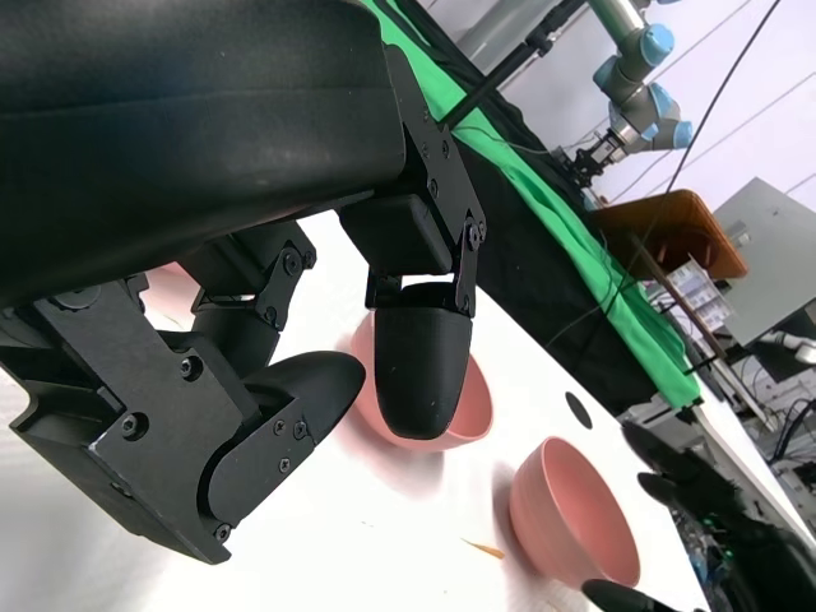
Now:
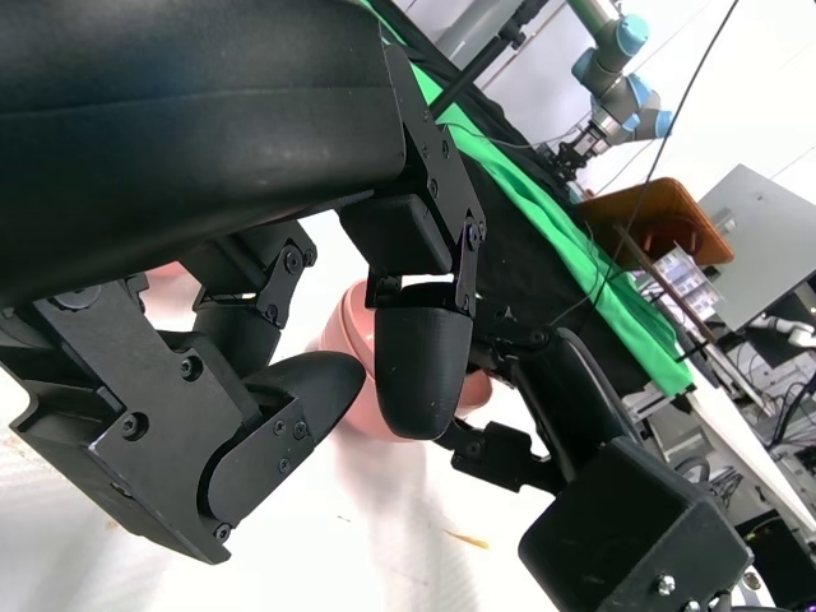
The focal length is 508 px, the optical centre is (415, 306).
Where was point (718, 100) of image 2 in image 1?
[737, 112]
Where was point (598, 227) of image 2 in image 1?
[613, 236]
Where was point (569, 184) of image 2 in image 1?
[584, 190]
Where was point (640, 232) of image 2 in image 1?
[655, 243]
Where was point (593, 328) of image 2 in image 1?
[604, 337]
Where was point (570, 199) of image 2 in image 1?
[585, 206]
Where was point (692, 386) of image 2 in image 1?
[700, 400]
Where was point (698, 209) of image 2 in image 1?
[713, 222]
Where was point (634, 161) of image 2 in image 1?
[651, 170]
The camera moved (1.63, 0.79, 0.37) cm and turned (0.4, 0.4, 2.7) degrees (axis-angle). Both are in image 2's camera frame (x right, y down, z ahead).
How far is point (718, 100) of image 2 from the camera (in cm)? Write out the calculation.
Same point in image 1: (737, 112)
Lens distortion: small
Without the rotation = (737, 112) rotated by (-0.4, -0.4, -2.7) degrees = (722, 102)
Parallax in x = 722 − 718 = 4 px, too small to triangulate
Estimated depth ≈ 180.0 cm
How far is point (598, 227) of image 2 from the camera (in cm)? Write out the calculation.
Same point in image 1: (613, 236)
Lens distortion: small
Without the rotation = (613, 236) rotated by (-0.4, -0.4, -2.7) degrees = (605, 231)
Parallax in x = 605 − 598 = 7 px, too small to triangulate
Estimated depth ≈ 121.1 cm
